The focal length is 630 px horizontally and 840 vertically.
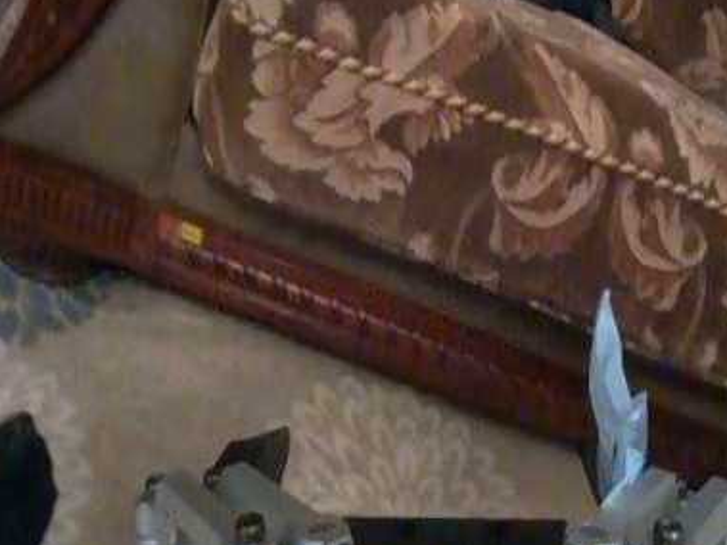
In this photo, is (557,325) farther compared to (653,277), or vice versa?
(557,325)

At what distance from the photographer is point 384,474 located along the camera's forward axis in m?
0.901

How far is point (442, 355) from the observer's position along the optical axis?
906 millimetres

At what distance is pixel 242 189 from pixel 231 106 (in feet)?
0.252

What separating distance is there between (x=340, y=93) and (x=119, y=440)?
0.420 meters

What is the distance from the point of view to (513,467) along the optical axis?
39.58 inches

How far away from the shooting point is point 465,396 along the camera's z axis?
3.048ft

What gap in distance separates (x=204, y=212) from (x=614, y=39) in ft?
2.907

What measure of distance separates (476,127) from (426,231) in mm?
107

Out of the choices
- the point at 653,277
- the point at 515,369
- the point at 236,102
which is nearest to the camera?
the point at 236,102

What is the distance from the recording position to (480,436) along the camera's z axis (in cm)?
102.4

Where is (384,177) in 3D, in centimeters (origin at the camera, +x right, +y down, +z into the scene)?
(2.5, -8.1, 70.6)

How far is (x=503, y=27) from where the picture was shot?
0.734 meters

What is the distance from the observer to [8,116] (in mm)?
776

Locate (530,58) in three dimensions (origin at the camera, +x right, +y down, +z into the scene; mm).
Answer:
(198, -190, 720)

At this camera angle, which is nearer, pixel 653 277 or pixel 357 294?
pixel 653 277

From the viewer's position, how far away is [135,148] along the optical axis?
788mm

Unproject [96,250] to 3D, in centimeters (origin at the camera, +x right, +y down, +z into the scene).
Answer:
(-34.5, -2.2, 83.8)

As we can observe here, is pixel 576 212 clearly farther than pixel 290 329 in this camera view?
No

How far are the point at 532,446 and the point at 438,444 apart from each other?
0.186 meters

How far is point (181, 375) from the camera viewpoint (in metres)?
0.887

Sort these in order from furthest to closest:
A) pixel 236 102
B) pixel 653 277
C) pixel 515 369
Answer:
pixel 515 369 > pixel 653 277 > pixel 236 102

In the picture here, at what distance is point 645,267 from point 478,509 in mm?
365
